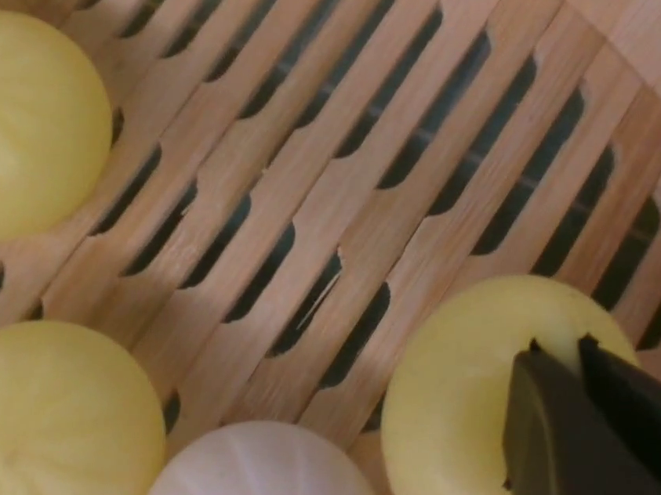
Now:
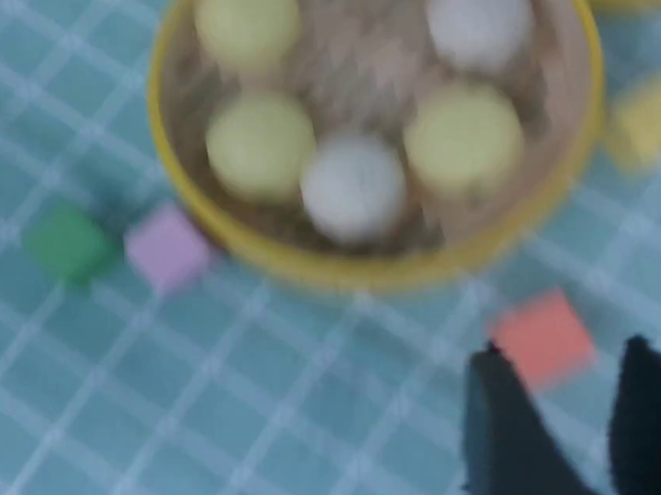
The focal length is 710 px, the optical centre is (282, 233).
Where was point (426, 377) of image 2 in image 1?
out of view
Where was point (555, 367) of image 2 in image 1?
out of view
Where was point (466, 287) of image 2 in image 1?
out of view
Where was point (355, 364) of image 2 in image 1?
out of view
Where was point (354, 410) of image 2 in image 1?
out of view
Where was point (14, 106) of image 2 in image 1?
out of view
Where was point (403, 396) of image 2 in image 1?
out of view
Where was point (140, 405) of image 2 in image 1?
out of view
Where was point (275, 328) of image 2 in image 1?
out of view
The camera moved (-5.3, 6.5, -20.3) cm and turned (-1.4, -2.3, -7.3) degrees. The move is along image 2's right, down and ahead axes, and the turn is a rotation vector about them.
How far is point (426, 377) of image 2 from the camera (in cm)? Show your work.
Same point in image 1: out of view, so can't triangulate
Depth ~ 38.0 cm
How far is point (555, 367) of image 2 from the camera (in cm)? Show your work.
Same point in image 1: out of view, so can't triangulate
Depth ~ 33.7 cm
